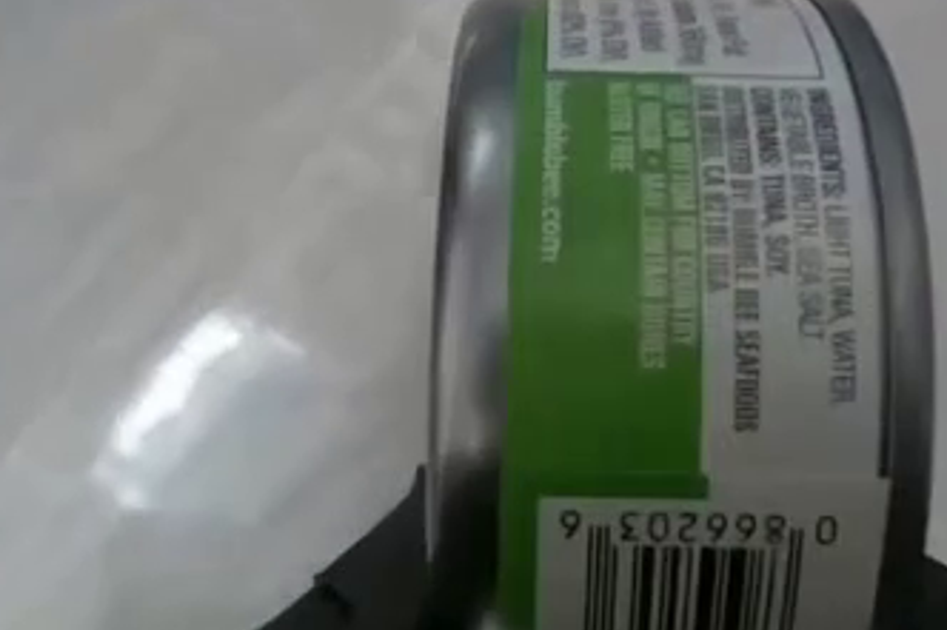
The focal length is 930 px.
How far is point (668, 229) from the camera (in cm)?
6.9
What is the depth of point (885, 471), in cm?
6.6
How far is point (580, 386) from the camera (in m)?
0.066
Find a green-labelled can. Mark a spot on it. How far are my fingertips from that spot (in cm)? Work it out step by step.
Where the fingertips would meet: pixel (602, 515), depth ≈ 11.0 cm
Green-labelled can: pixel (680, 374), depth ≈ 6.6 cm
Forward = object depth - fingertip depth = 6.6 - 11.0 = -4.4 cm
Right of the fingertips ≈ 0.2 cm
Down from the fingertips ≈ -1.8 cm
Total distance = √(forward² + right² + down²) = √((-4.4)² + 0.2² + (-1.8)²) = 4.8 cm
